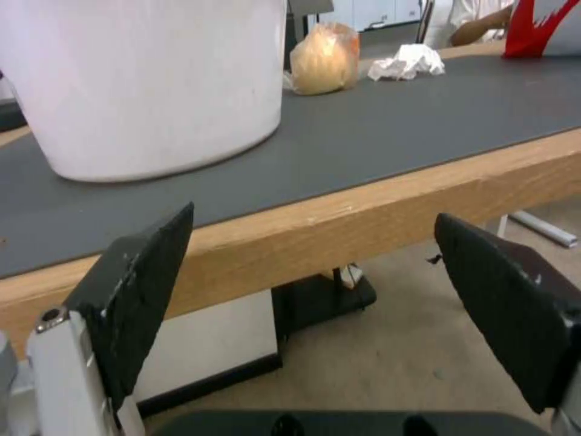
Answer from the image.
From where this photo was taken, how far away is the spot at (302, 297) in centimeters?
125cm.

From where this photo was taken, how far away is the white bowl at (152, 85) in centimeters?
17cm.

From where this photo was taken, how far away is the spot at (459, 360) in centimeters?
100cm.

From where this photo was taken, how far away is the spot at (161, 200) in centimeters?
17cm.

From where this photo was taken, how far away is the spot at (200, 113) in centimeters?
19cm.

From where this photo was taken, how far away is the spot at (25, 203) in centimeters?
19cm.

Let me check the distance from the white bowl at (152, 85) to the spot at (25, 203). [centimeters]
About 11cm.

